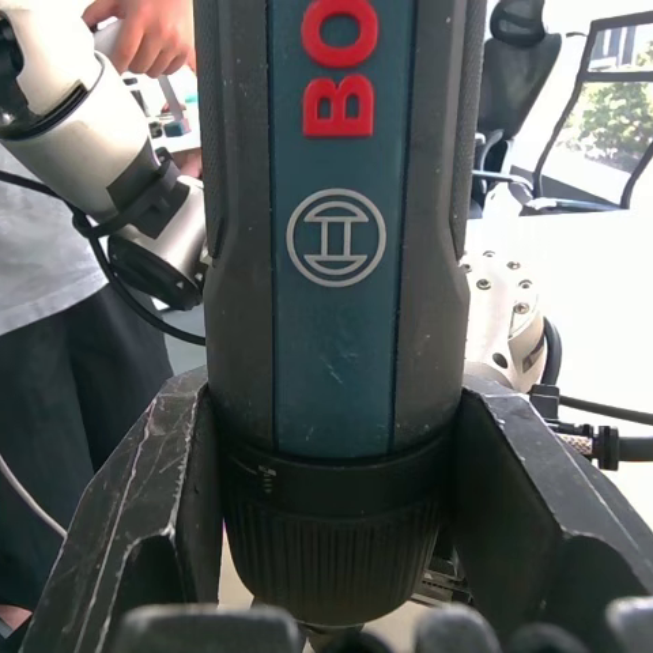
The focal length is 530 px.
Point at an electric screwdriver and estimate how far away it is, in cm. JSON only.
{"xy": [339, 102], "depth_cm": 5.9}
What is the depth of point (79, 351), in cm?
61.7
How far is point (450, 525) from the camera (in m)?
0.085
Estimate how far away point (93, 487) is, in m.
0.063
